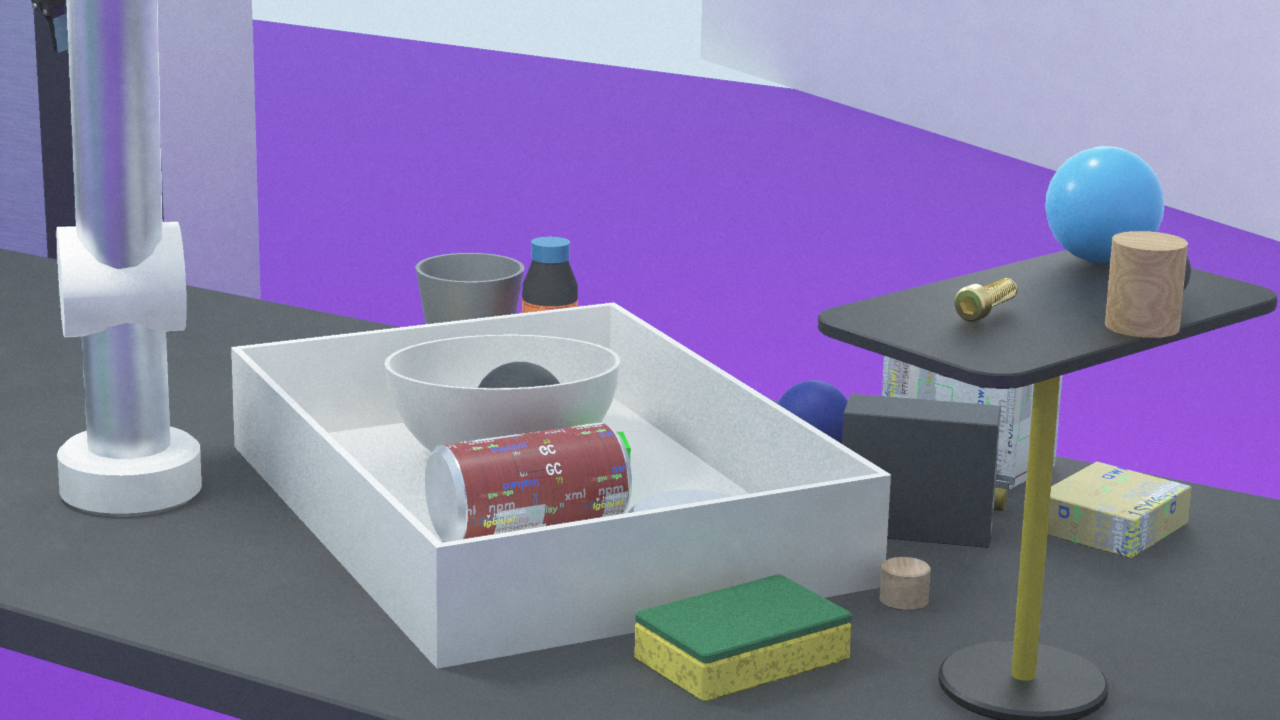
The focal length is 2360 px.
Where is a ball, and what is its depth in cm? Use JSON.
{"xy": [1102, 201], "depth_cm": 131.7}
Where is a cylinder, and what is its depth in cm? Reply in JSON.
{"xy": [905, 583], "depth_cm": 143.9}
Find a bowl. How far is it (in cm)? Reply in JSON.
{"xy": [498, 406], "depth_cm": 157.0}
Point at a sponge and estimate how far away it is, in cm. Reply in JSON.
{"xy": [742, 636], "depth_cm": 133.3}
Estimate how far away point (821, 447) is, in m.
1.521
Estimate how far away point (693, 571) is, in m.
1.412
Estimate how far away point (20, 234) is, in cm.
346.9
